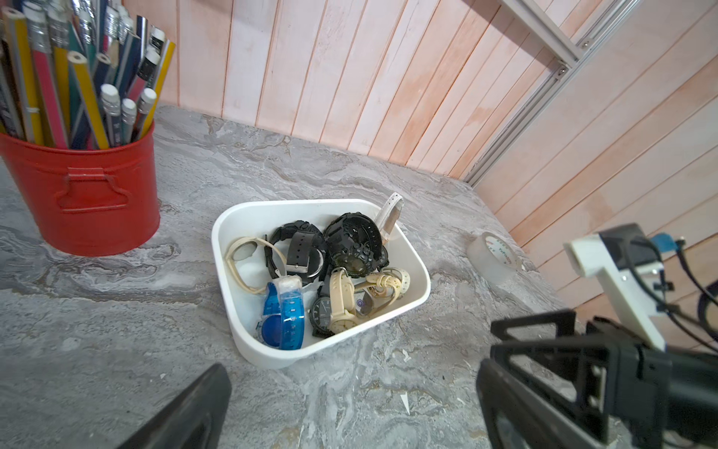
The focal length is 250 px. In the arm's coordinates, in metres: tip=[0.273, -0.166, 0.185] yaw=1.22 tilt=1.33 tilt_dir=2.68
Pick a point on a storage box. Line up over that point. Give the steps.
Storage box: at (272, 352)
Going straight down, the gripper lands: below the picture
Offset right in the picture ≈ -0.019 m
Offset up in the picture ≈ 0.045 m
Picture right, in the arm's axes = (cos(yaw), sin(yaw)) = (cos(1.22), sin(1.22)) = (0.344, 0.939)
Picture up, in the arm's axes = (-sin(yaw), cos(yaw)) = (-0.939, 0.344)
Move = offset right × picture right + offset up × picture up = -0.019 × (0.344, 0.939) + 0.045 × (-0.939, 0.344) = (-0.049, -0.002) m
Goal = tip + move = (0.273, -0.166) + (-0.049, -0.002) = (0.224, -0.168) m
Length of the move = √((-0.049)² + (-0.002)²) = 0.049 m
Lined up to begin with (within 0.02 m)? 0.049 ≥ 0.02, so no
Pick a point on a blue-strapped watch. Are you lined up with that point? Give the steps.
Blue-strapped watch: at (282, 312)
Going straight down, the gripper lands: below the picture
Offset right in the picture ≈ -0.019 m
Offset up in the picture ≈ 0.072 m
Picture right, in the arm's axes = (cos(yaw), sin(yaw)) = (cos(1.22), sin(1.22)) = (0.344, 0.939)
Picture up, in the arm's axes = (-sin(yaw), cos(yaw)) = (-0.939, 0.344)
Move = offset right × picture right + offset up × picture up = -0.019 × (0.344, 0.939) + 0.072 × (-0.939, 0.344) = (-0.074, 0.007) m
Goal = tip + move = (0.273, -0.166) + (-0.074, 0.007) = (0.199, -0.159) m
Length of the move = √((-0.074)² + 0.007²) = 0.074 m
Lined up (within 0.02 m)? 0.074 ≥ 0.02, so no
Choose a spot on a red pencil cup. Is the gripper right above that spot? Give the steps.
Red pencil cup: at (86, 193)
Going straight down, the gripper lands: below the picture
Offset right in the picture ≈ -0.183 m
Offset up in the picture ≈ 0.125 m
Picture right, in the arm's axes = (cos(yaw), sin(yaw)) = (cos(1.22), sin(1.22)) = (0.344, 0.939)
Picture up, in the arm's axes = (-sin(yaw), cos(yaw)) = (-0.939, 0.344)
Move = offset right × picture right + offset up × picture up = -0.183 × (0.344, 0.939) + 0.125 × (-0.939, 0.344) = (-0.180, -0.129) m
Goal = tip + move = (0.273, -0.166) + (-0.180, -0.129) = (0.093, -0.295) m
Length of the move = √((-0.180)² + (-0.129)²) = 0.221 m
Lined up (within 0.02 m)? 0.221 ≥ 0.02, so no
